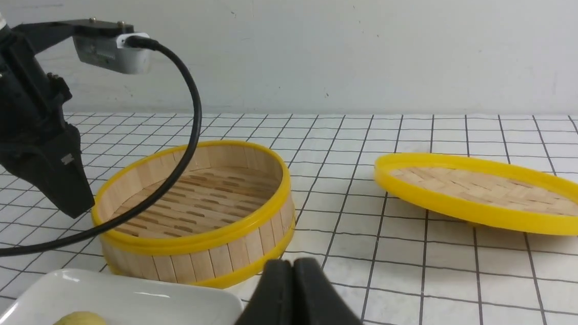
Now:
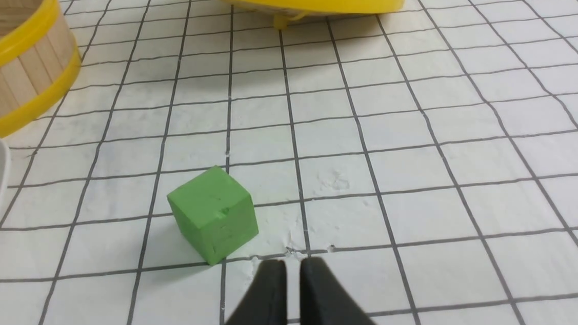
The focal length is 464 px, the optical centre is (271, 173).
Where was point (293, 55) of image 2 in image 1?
[487, 258]
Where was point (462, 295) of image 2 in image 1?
out of view
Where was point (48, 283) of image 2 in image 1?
out of view
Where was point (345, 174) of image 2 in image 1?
out of view
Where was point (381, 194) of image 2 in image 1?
out of view
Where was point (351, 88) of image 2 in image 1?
[547, 312]
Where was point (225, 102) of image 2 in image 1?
[418, 296]
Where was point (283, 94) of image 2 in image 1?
[475, 301]
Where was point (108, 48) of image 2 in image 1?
[317, 216]
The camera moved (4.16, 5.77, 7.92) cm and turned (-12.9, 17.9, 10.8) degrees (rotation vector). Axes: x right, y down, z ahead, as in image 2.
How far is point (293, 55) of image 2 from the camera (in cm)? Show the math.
Match in image 1: (487, 258)
Lens distortion: small
Without the rotation = (487, 258) rotated by (12.9, -17.9, -10.8) degrees = (329, 125)
Parallax in y = 125 − 55 = 70 px
Pixels from centre = 125 − 173 = -48 px
Depth = (focal length × move down − pixels from centre × move ahead) / parallax = (464 × 5.77 − (-48) × 7.92) / 70 = (2677.28 − (-380.16)) / 70 = 3057.44 / 70 = 43.7 cm
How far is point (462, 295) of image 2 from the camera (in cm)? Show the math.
Match in image 1: out of view, so can't triangulate
Depth ≈ 23.8 cm
